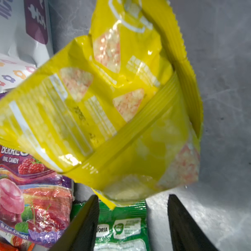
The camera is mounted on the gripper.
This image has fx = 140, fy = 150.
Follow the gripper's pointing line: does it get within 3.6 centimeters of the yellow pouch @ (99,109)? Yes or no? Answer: no
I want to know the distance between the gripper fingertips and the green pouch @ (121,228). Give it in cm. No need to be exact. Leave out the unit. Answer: 6
